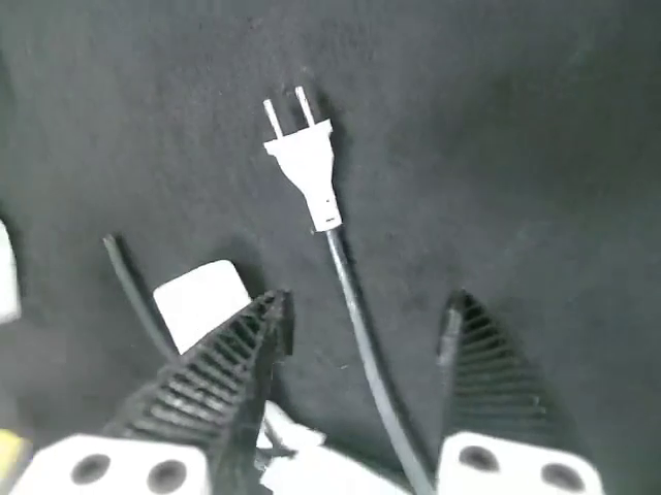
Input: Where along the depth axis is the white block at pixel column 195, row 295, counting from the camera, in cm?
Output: About 18.6 cm from the camera.
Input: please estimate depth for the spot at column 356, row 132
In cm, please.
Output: I'd say 16.9 cm.
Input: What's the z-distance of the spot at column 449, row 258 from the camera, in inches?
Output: Around 6.6 in.
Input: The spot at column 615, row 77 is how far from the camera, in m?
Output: The depth is 0.140 m.
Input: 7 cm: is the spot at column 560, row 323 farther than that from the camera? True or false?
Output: True.
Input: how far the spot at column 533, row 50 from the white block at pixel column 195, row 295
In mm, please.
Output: Around 147 mm, point to point.
